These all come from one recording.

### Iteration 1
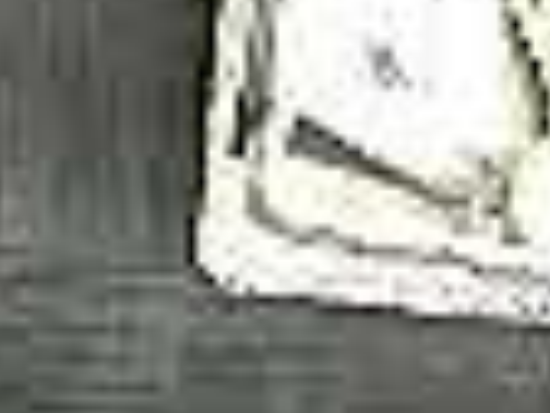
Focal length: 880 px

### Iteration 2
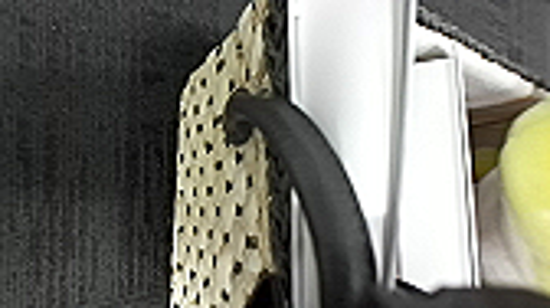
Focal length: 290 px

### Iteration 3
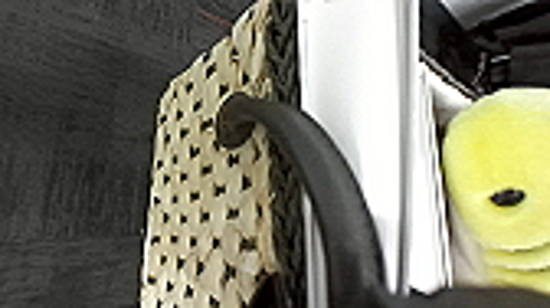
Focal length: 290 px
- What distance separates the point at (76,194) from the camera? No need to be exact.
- about 58 centimetres
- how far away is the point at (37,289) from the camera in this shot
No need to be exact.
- about 53 centimetres
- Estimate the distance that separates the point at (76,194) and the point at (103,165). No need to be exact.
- about 7 centimetres
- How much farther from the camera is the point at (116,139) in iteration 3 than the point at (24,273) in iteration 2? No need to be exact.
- 39 centimetres
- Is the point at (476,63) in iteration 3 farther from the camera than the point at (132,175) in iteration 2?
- yes
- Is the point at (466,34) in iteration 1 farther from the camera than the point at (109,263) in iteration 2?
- yes
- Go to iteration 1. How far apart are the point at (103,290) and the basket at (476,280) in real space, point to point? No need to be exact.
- about 27 centimetres
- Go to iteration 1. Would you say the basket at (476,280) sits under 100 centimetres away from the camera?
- yes
